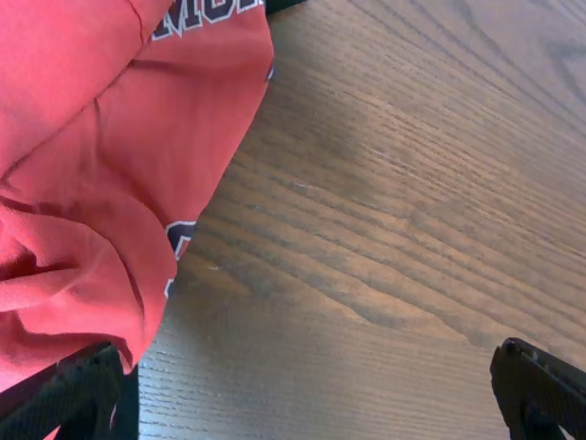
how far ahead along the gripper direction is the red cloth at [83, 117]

Looks like 8.9 cm.

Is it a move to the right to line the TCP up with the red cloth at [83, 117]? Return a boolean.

False

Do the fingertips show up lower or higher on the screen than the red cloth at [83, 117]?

The fingertips are lower in the shot.

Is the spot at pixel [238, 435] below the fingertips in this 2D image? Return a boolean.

True.

